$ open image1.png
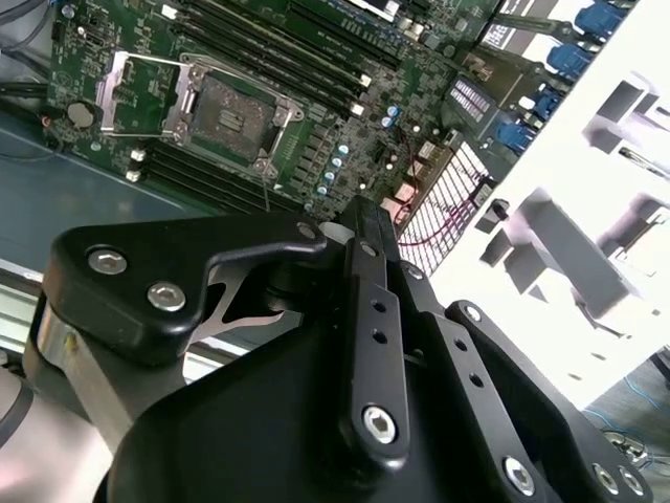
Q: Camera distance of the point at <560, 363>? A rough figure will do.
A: Roughly 50 centimetres from the viewpoint.
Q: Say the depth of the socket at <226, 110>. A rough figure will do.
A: It's about 33 centimetres away.
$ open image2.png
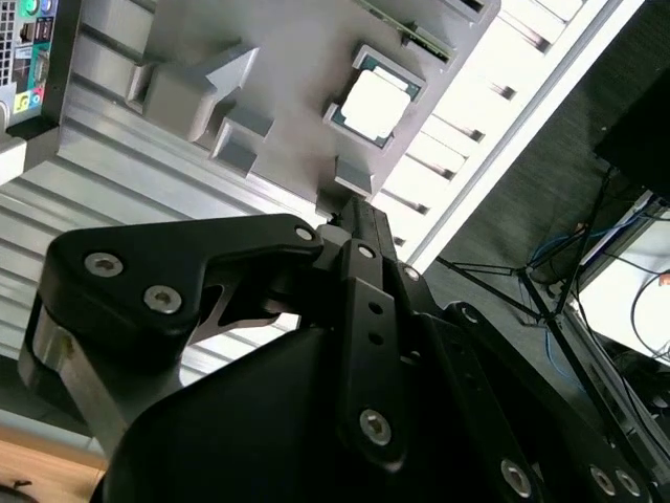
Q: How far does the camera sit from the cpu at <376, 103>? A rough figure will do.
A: I'd say 31 centimetres.
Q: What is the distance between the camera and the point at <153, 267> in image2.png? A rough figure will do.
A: About 8 centimetres.
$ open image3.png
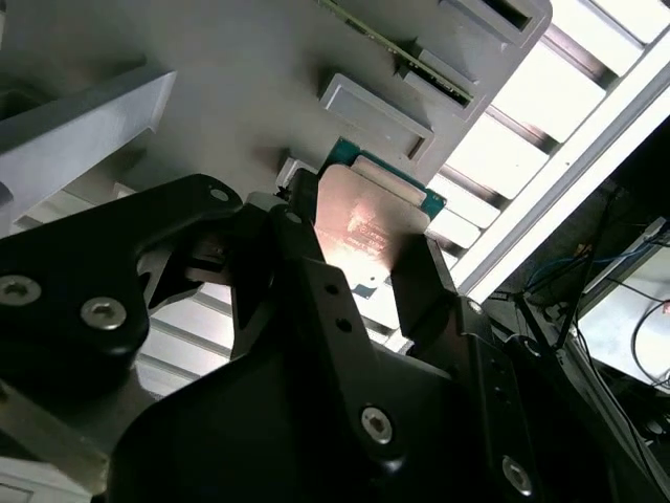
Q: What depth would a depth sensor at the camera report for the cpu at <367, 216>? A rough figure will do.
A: Approximately 15 centimetres.
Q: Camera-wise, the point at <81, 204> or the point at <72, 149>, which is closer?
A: It's the point at <72, 149>.
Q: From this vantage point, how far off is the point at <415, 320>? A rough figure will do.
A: Somewhere near 13 centimetres.
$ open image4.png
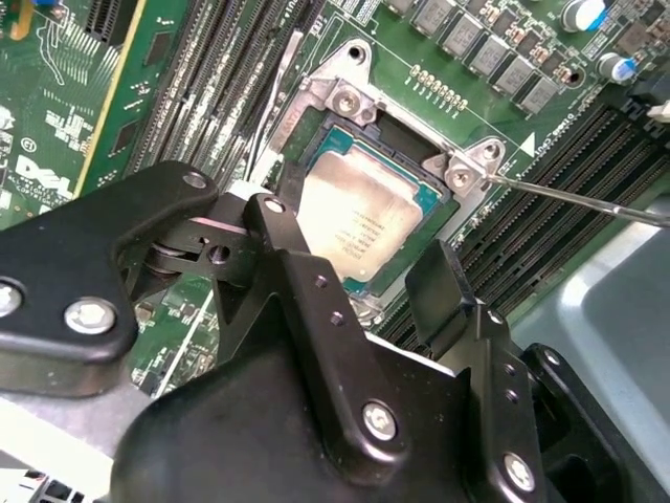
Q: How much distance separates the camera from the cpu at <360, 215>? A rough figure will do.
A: I'd say 15 centimetres.
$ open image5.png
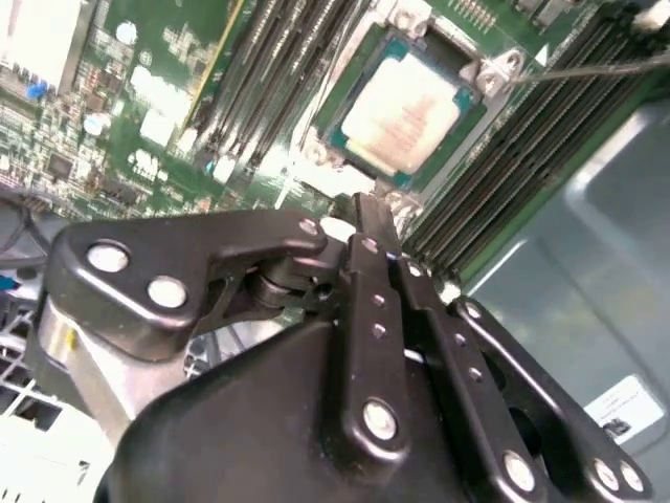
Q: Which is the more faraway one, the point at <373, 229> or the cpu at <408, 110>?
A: The cpu at <408, 110> is more distant.
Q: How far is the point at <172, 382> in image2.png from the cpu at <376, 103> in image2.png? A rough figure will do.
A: About 28 centimetres, straight-line.
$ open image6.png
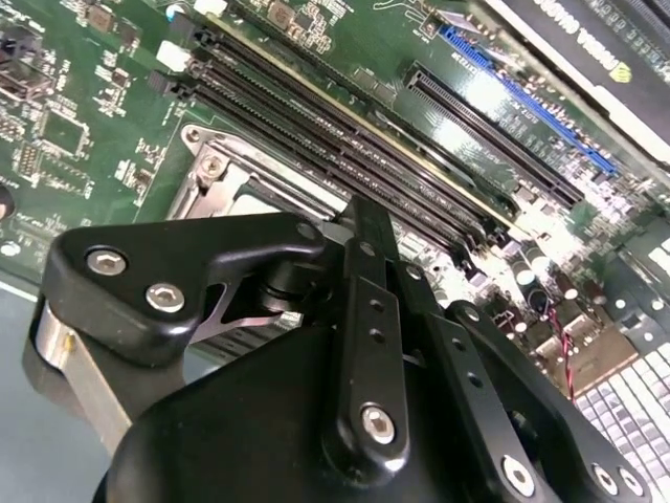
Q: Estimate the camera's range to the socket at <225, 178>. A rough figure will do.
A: Approximately 17 centimetres.
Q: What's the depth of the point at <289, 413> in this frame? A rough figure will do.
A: Depth: 7 centimetres.
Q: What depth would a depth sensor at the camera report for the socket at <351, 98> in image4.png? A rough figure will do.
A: Roughly 13 centimetres from the viewpoint.
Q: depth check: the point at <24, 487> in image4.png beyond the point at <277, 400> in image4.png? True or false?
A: true
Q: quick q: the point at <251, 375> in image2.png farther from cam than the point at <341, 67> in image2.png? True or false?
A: false
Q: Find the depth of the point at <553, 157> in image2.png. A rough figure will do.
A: Roughly 120 centimetres.
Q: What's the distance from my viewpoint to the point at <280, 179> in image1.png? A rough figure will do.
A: About 36 centimetres from the camera.
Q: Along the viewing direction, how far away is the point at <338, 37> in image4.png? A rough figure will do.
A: Estimated at 13 centimetres.
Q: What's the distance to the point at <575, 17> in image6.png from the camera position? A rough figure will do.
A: 8 centimetres, roughly.
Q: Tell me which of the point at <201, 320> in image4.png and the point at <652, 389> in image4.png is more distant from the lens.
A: the point at <201, 320> in image4.png
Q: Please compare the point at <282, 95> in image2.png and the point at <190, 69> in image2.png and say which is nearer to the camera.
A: The point at <190, 69> in image2.png, it seems.
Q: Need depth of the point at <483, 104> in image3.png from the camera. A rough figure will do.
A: Close to 21 centimetres.
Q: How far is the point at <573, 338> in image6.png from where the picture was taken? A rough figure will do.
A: I'd estimate 21 centimetres.
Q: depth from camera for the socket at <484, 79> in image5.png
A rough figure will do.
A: Roughly 18 centimetres.
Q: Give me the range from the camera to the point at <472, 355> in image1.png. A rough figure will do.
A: The camera is 9 centimetres from the point at <472, 355> in image1.png.
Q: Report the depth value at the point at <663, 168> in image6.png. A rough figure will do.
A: I'd estimate 10 centimetres.
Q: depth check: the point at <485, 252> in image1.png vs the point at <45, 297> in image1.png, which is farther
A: The point at <485, 252> in image1.png, it's more distant.
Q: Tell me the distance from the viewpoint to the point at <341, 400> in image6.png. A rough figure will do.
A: The depth is 6 centimetres.
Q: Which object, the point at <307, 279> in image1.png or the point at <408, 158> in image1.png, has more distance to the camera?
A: That would be the point at <408, 158> in image1.png.
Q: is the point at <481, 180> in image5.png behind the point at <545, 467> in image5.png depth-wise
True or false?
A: true
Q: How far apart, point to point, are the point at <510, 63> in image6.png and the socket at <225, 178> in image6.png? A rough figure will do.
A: roughly 11 centimetres
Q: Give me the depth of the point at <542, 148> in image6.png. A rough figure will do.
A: Looks like 17 centimetres.
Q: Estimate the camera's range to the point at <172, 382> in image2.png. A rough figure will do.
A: The depth is 7 centimetres.
